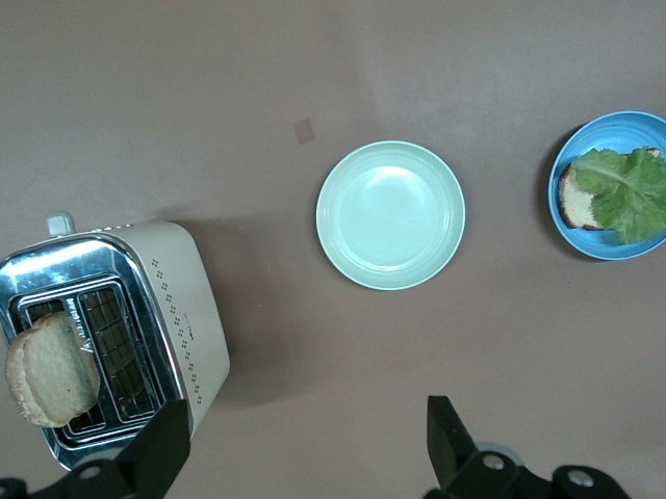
Operator: What's the minimum gripper opening that fits around the plate seen at (391, 202)? A rough figure will do. Don't use digits.
Robot: twenty centimetres
Operator: Can you see whether the toaster seen at (130, 283) or the plate seen at (391, 202) is farther from the camera?
Robot: the plate
Operator: Estimate how far from the lens the bread slice seen at (52, 376) is. A rough figure will do. Don't use digits.
Robot: thirty-seven centimetres
Operator: Camera distance of the green lettuce leaf seen at (628, 184)? A rough figure will do. Don't use digits.
Robot: fifty-two centimetres
